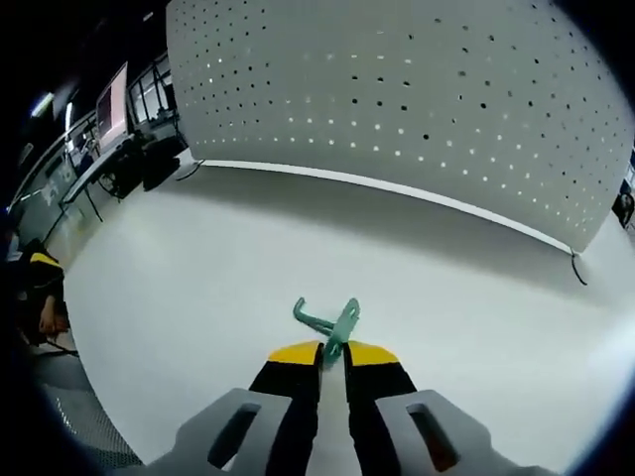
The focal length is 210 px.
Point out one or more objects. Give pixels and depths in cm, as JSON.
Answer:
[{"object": "white table", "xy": [198, 298], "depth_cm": 14.7}, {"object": "green hook", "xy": [327, 326], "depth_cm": 13.3}, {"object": "pegboard", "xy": [397, 98], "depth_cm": 15.9}]

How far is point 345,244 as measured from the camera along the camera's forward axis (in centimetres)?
18.3

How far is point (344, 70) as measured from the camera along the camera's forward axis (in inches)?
6.07

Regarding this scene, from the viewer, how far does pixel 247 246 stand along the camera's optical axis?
0.185 meters

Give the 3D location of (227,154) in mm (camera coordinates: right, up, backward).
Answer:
(-165, 145, -289)

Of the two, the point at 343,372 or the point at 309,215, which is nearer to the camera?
the point at 343,372

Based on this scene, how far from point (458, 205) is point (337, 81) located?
19.4cm

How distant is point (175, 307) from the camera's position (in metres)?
0.139

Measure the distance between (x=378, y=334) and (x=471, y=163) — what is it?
19.2 centimetres

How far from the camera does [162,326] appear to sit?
0.413 ft

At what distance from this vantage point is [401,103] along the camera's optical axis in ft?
0.530

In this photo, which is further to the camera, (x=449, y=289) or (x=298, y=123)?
(x=298, y=123)

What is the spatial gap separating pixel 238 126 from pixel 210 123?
0.064 metres

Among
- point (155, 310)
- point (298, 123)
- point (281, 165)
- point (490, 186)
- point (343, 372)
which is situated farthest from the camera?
point (281, 165)

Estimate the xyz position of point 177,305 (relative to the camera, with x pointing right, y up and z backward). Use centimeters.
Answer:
(-13.3, -5.4, -14.1)

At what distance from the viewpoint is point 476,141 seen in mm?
153

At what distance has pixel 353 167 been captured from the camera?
0.235 metres

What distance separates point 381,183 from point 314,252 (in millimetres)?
127
